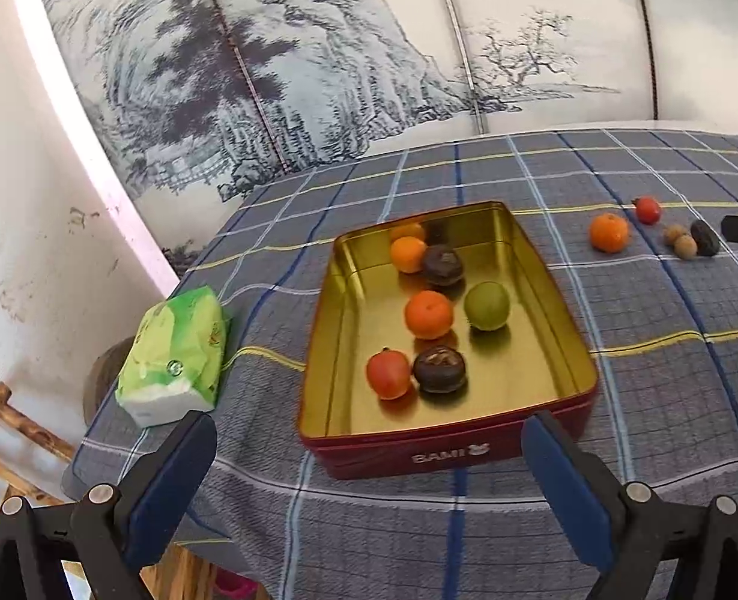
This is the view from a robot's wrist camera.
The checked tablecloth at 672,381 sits 0.188 meters from the camera.
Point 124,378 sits 0.285 meters from the camera.
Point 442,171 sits 0.571 meters from the camera.
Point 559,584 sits 0.132 meters from the camera.
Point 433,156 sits 0.642 meters from the camera.
